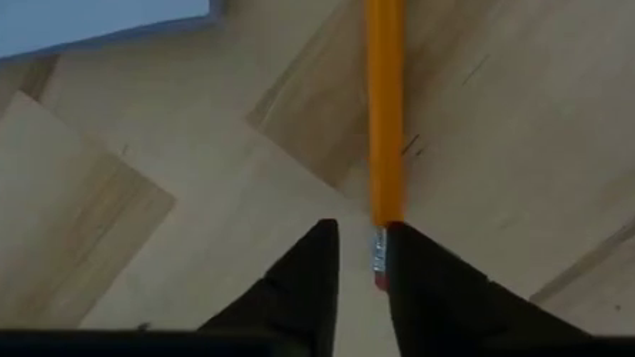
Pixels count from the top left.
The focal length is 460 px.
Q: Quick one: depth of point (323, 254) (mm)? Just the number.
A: 86
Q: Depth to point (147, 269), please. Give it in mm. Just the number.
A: 127
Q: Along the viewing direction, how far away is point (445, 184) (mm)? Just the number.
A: 114
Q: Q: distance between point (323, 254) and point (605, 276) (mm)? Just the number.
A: 87
